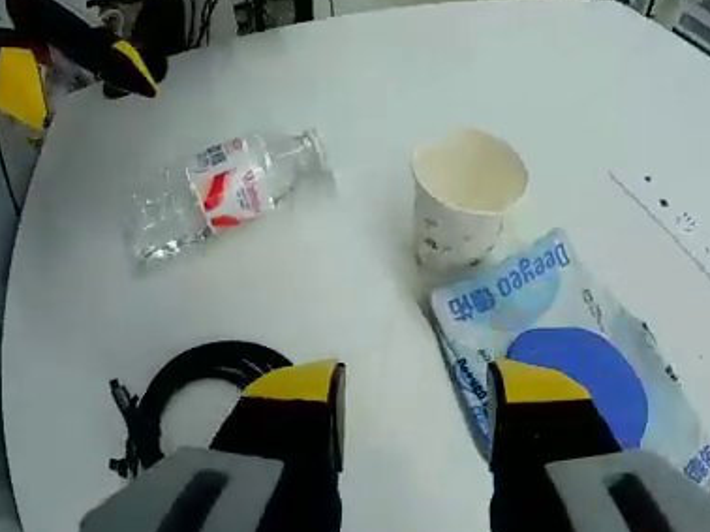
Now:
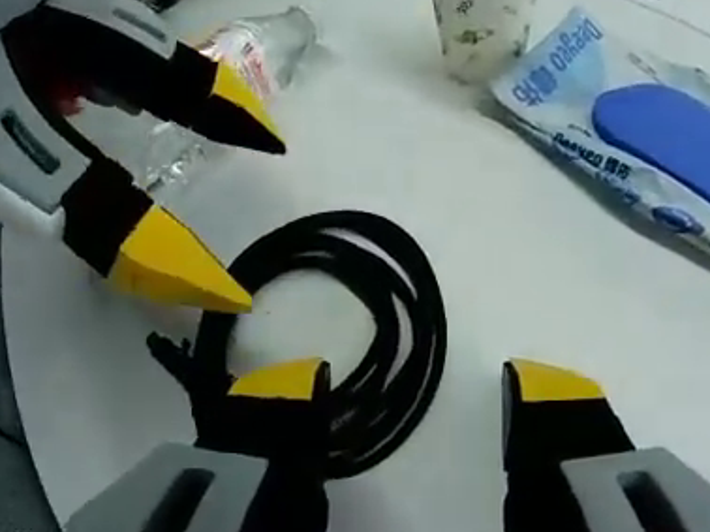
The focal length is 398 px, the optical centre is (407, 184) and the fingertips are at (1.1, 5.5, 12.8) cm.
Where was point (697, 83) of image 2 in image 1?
[636, 340]
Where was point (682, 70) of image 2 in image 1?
[629, 321]
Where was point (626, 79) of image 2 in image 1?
[565, 319]
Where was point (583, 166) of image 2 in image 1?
[467, 396]
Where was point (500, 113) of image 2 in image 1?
[431, 316]
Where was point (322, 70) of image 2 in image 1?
[318, 197]
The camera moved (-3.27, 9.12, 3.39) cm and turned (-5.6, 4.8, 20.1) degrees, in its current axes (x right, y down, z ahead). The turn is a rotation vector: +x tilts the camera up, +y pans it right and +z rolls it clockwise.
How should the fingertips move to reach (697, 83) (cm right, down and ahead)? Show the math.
Same point in image 1: (636, 340)
Lens distortion: too large to triangulate
Depth by eye ≈ 19.7 cm
Right of the camera ≈ 18.4 cm
Down from the camera ≈ -6.4 cm
Offset = (right, down, depth) - fingertips = (18.4, -6.4, 19.7) - (1.1, 5.5, 12.8) = (17.3, -11.9, 6.9) cm
Between the fingers? no
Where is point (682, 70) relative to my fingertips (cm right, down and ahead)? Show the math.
Same point in image 1: (629, 321)
Lens distortion: too large to triangulate
Depth by eye ≈ 20.6 cm
Right of the camera ≈ 18.0 cm
Down from the camera ≈ -7.5 cm
Offset = (right, down, depth) - fingertips = (18.0, -7.5, 20.6) - (1.1, 5.5, 12.8) = (16.9, -13.0, 7.8) cm
Between the fingers? no
